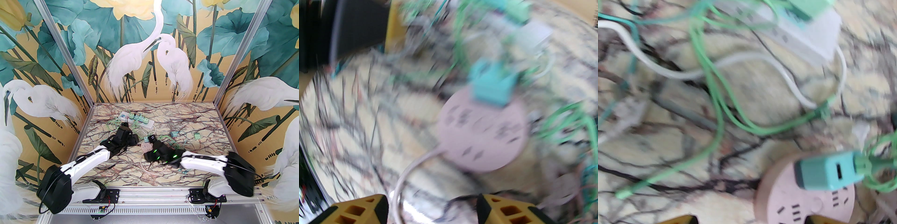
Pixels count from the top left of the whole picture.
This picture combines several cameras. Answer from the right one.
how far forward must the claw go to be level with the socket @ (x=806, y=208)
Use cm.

Roughly 6.4 centimetres

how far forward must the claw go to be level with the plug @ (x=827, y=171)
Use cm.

Roughly 5.0 centimetres

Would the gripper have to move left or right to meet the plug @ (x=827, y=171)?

Right

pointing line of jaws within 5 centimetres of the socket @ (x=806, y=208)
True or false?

False

